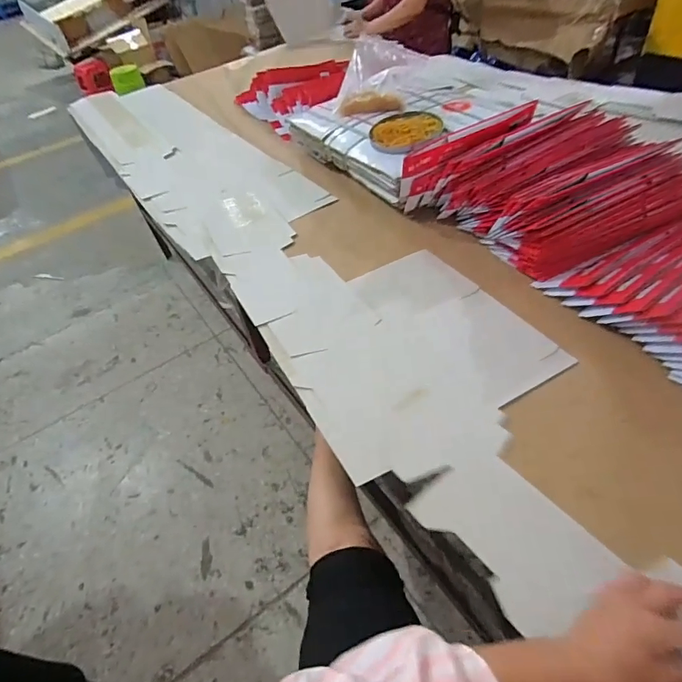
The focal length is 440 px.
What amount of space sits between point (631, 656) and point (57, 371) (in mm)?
1914

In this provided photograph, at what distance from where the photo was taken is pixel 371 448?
0.599 m

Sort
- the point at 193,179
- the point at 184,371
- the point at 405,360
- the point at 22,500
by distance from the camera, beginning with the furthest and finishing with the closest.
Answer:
the point at 184,371 → the point at 22,500 → the point at 193,179 → the point at 405,360

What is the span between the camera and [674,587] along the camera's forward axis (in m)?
0.424

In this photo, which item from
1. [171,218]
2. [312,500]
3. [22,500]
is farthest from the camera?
[22,500]

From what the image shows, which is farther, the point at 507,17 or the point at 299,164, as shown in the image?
the point at 507,17

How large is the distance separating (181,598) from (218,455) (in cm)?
39.3

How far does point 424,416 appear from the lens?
24.70 inches

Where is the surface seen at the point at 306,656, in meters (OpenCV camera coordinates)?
(-0.041, 0.379, 0.535)

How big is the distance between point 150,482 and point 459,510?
44.12 inches

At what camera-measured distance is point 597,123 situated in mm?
909

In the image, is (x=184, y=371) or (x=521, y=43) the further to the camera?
(x=521, y=43)

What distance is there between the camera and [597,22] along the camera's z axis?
1.715m

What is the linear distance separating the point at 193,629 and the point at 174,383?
2.719 ft

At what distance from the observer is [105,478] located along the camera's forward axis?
4.546 feet

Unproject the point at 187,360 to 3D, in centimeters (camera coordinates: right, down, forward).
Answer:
(-58.9, 7.4, 170.7)

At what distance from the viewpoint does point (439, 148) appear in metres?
0.862

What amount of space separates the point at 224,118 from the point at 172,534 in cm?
134.4

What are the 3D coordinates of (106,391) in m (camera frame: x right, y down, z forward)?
(-0.872, 0.189, 1.655)

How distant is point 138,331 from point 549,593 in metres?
1.724

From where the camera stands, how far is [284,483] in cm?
132.2

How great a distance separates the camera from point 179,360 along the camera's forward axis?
1.716m

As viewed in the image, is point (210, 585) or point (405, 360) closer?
point (405, 360)
